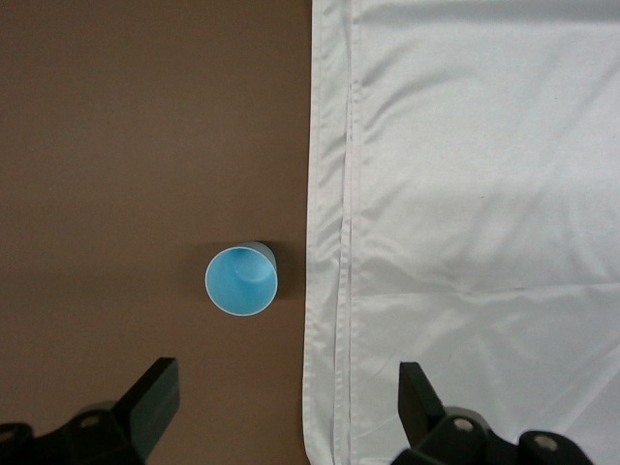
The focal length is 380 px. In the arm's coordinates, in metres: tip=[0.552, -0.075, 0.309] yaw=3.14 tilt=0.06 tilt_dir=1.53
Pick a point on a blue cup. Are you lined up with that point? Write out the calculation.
Blue cup: pixel (242, 273)
Where the gripper would land: (305, 248)
Error right in the image ≈ -0.081 m
Error up in the image ≈ -0.030 m
Image right, in the arm's axes = (cos(yaw), sin(yaw)) = (cos(3.14), sin(3.14)) = (-1.000, 0.002)
Image up, in the arm's axes = (-sin(yaw), cos(yaw)) = (-0.002, -1.000)
Move = error right × image right + error up × image up = -0.081 × (-1.000, 0.002) + (-0.030) × (-0.002, -1.000) = (0.081, 0.030) m
Goal = tip + move = (0.552, -0.075) + (0.081, 0.030) = (0.633, -0.045) m
Distance to move = √(0.081² + 0.030²) = 0.086 m
Lined up (within 0.02 m)? 0.086 ≥ 0.02, so no
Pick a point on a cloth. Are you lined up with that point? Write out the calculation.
Cloth: pixel (463, 184)
Where the gripper would land: (305, 248)
Error right in the image ≈ 0.196 m
Error up in the image ≈ 0.076 m
Image right, in the arm's axes = (cos(yaw), sin(yaw)) = (cos(3.14), sin(3.14)) = (-1.000, 0.002)
Image up, in the arm's axes = (-sin(yaw), cos(yaw)) = (-0.002, -1.000)
Move = error right × image right + error up × image up = 0.196 × (-1.000, 0.002) + 0.076 × (-0.002, -1.000) = (-0.196, -0.076) m
Goal = tip + move = (0.552, -0.075) + (-0.196, -0.076) = (0.356, -0.151) m
Distance to move = √((-0.196)² + (-0.076)²) = 0.210 m
Lined up (within 0.02 m)? 0.210 ≥ 0.02, so no
